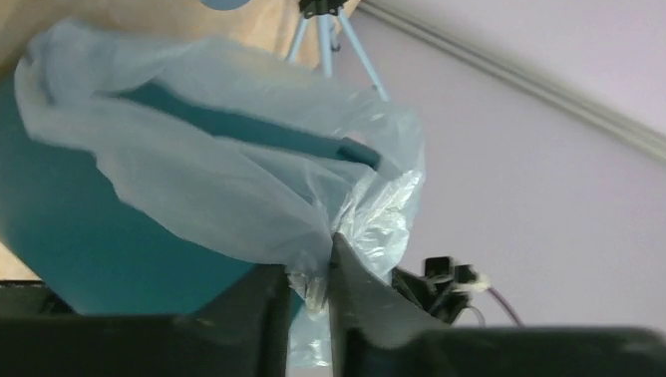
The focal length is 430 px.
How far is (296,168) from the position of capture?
165 mm

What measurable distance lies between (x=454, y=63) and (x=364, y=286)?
943 millimetres

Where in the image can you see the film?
(179, 156)

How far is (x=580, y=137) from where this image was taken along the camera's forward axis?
901 mm

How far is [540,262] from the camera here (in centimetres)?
85.3

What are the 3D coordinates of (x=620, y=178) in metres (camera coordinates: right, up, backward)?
(0.570, 0.021, -0.879)

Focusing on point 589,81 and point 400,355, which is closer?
point 400,355

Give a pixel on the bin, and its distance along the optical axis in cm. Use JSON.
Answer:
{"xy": [60, 235], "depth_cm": 24.4}

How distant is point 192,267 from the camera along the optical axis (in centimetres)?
21.4

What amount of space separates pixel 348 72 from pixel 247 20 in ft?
1.37

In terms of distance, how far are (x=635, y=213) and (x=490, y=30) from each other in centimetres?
45.7

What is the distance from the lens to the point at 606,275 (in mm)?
842

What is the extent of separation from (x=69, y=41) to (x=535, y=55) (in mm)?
836

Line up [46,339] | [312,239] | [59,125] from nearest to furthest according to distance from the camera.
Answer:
[46,339]
[312,239]
[59,125]

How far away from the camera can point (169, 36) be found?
1.443 feet

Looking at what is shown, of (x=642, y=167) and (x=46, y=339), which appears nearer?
(x=46, y=339)

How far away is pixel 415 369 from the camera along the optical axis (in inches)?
1.48

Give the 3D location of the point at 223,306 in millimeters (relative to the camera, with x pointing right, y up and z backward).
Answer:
(-21, -23, -83)

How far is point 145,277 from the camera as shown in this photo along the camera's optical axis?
0.731 ft
